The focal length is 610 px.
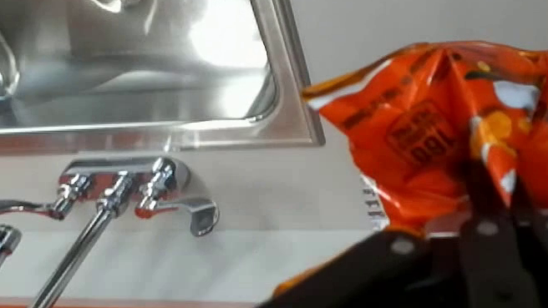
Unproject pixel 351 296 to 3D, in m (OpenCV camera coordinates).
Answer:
(0.013, 0.024, 0.104)

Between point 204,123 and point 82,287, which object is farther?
point 82,287

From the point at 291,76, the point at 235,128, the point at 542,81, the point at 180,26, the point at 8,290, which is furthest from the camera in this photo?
the point at 8,290

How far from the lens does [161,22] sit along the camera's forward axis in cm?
71.3

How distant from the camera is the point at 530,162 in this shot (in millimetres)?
146

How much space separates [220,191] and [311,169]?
0.392ft

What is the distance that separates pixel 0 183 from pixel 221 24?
350mm

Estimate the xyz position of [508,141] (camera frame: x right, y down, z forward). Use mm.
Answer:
(57, -3, 143)

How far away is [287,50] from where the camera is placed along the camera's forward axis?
56.7 centimetres

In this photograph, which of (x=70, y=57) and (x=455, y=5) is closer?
(x=455, y=5)

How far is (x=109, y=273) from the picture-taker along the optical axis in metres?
0.750

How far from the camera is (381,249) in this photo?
0.116m

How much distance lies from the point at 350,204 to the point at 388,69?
1.744 ft

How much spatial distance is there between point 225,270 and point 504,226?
0.606 meters

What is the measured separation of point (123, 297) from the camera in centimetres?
71.8

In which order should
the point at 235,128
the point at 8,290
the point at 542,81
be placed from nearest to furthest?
the point at 542,81
the point at 235,128
the point at 8,290

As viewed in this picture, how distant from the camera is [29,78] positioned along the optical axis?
2.628 feet

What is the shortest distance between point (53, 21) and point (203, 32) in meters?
0.191

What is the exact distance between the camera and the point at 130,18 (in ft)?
2.385

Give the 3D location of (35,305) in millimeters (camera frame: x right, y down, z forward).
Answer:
(-209, 135, 595)

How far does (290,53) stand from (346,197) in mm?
187

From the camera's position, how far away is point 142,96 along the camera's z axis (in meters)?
0.740

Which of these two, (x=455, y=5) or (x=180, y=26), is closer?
(x=455, y=5)
